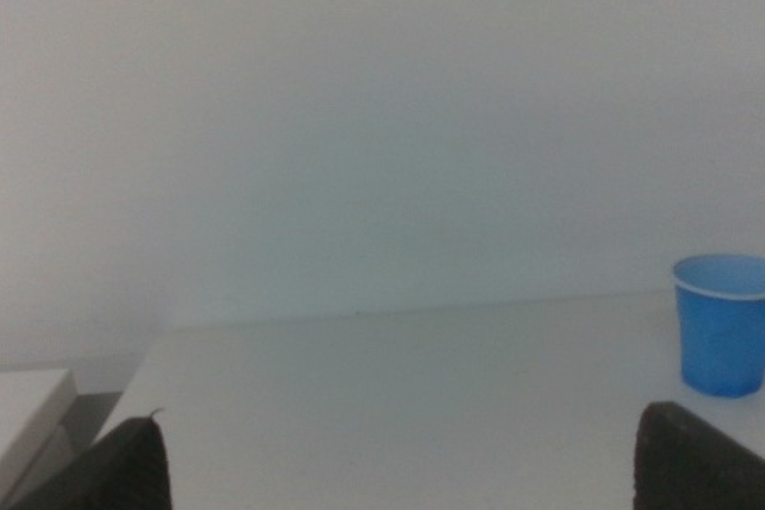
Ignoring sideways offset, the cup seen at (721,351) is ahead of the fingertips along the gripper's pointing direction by 12.8 inches.
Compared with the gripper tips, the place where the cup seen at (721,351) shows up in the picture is higher.
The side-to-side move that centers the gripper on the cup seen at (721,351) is 8.3 inches right.
